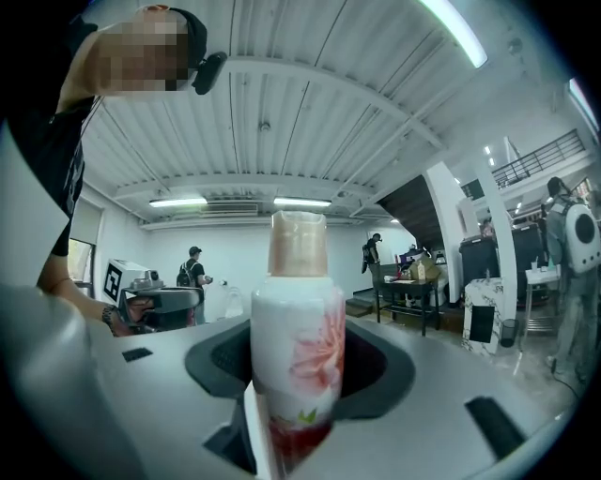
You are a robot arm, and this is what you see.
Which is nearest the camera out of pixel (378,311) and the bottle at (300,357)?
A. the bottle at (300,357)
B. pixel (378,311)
A.
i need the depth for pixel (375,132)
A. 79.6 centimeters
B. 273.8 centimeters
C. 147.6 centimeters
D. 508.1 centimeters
C.
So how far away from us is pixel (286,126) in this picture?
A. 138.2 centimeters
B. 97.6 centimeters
A.
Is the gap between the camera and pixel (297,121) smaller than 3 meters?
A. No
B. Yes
B.
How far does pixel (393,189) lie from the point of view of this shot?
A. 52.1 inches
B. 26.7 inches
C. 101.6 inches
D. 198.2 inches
C.
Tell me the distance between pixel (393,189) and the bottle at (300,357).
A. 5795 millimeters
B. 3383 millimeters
B.
